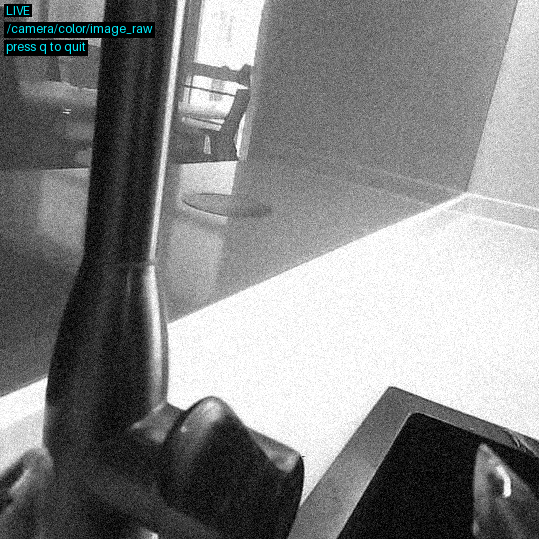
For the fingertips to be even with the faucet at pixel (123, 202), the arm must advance 93 mm.
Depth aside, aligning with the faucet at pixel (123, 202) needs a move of 51 mm to the left and 9 mm up.
